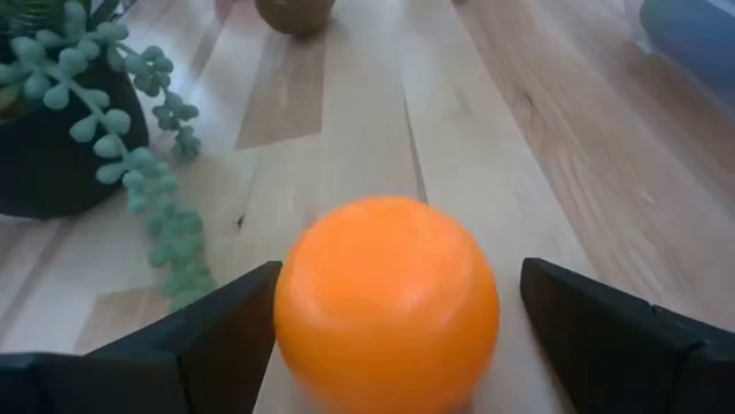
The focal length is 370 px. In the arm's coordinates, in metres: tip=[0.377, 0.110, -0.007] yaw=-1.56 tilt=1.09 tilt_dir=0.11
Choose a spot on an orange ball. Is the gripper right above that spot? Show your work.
Orange ball: at (388, 312)
Spot straight below the gripper: (405, 273)
Error right in the image ≈ -0.002 m
Error up in the image ≈ -0.024 m
Image right, in the arm's axes = (cos(yaw), sin(yaw)) = (cos(-1.56), sin(-1.56)) = (0.011, -1.000)
Image up, in the arm's axes = (-sin(yaw), cos(yaw)) = (1.000, 0.011)
Move = error right * image right + error up * image up = -0.002 * (0.011, -1.000) + (-0.024) * (1.000, 0.011) = (-0.024, 0.002) m
New position = tip + move = (0.377, 0.110) + (-0.024, 0.002) = (0.353, 0.112) m
Length of the move = sqrt((-0.024)^2 + 0.002^2) = 0.024 m
Lined up (within 0.02 m)? 0.024 >= 0.02, so no
